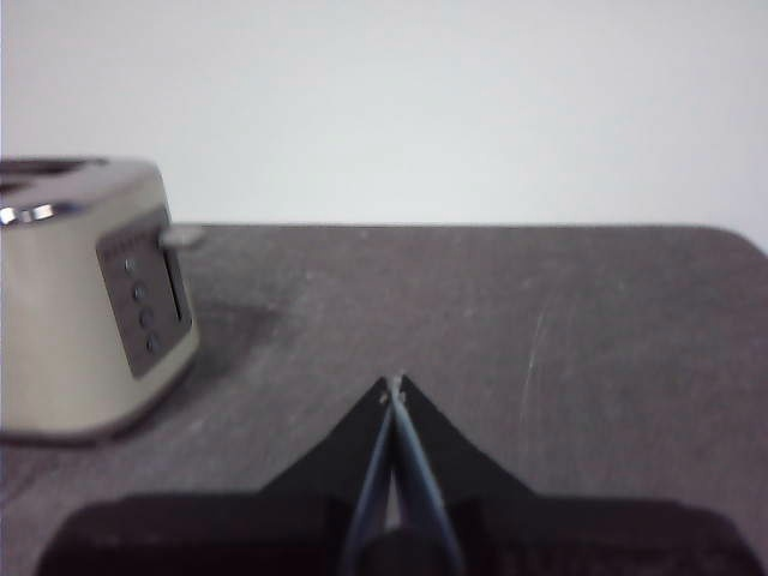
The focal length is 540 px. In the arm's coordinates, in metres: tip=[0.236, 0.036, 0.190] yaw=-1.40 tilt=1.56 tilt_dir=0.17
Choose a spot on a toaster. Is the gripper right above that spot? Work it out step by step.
Toaster: pixel (100, 329)
Going straight down, the gripper lands: below the image
Offset right in the image ~ -0.190 m
Offset up in the image ~ 0.214 m
Image right, in the arm's axes = (cos(yaw), sin(yaw)) = (cos(-1.40), sin(-1.40)) = (0.170, -0.985)
Image up, in the arm's axes = (-sin(yaw), cos(yaw)) = (0.985, 0.170)
Move = offset right * image right + offset up * image up = -0.190 * (0.170, -0.985) + 0.214 * (0.985, 0.170) = (0.178, 0.224) m
New position = tip + move = (0.236, 0.036) + (0.178, 0.224) = (0.414, 0.260) m
Length of the move = sqrt(0.178**2 + 0.224**2) = 0.286 m
Lined up (within 0.02 m)? 0.286 >= 0.02, so no
